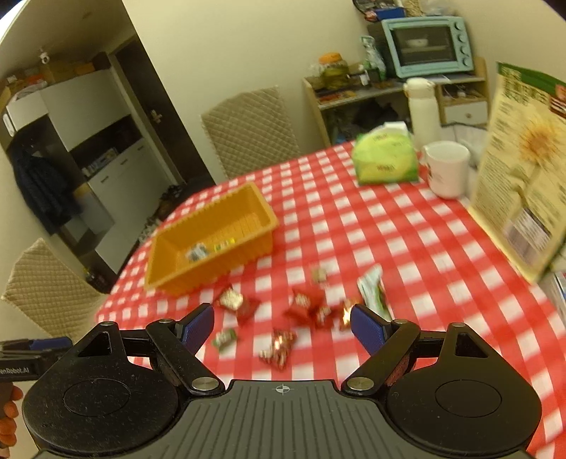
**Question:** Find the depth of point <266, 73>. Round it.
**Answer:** 120 centimeters

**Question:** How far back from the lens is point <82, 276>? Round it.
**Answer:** 197 centimeters

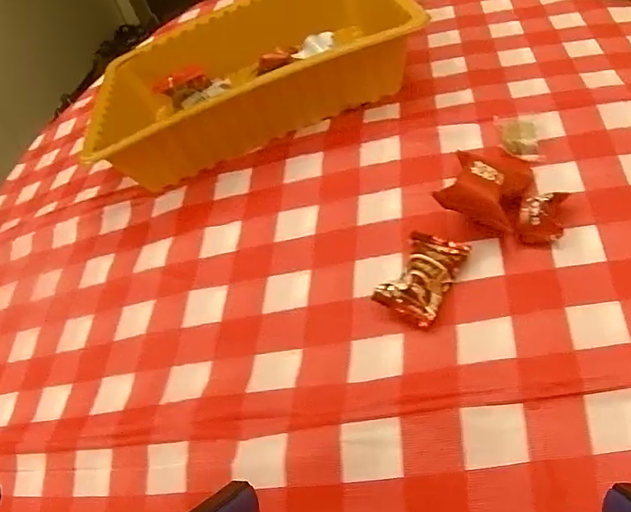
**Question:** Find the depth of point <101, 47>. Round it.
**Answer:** 293 centimeters

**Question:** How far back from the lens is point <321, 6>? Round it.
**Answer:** 56 centimeters

